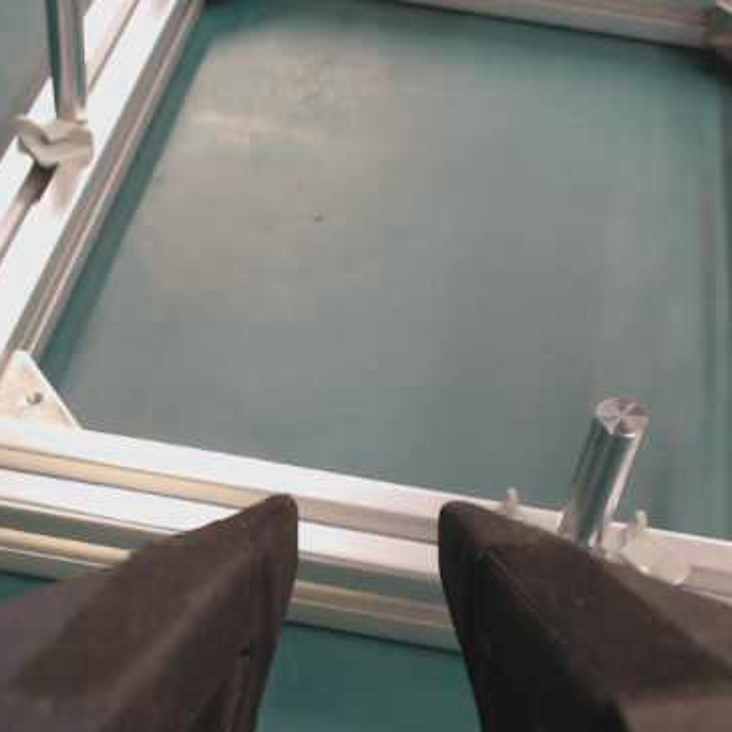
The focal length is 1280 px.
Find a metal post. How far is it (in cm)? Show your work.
Location: (620, 421)
Edge pixels: (578, 462), (628, 479)
Size in the image = sqrt((628 - 578)^2 + (479 - 462)^2) = 53 px
Actual size ≈ 1.2 cm
Depth = focal length * actual size / size in the image = 1280 * 1.2 / 53 = 29.0 cm
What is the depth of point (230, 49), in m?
0.53
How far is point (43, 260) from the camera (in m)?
0.40
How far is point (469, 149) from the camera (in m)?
0.49
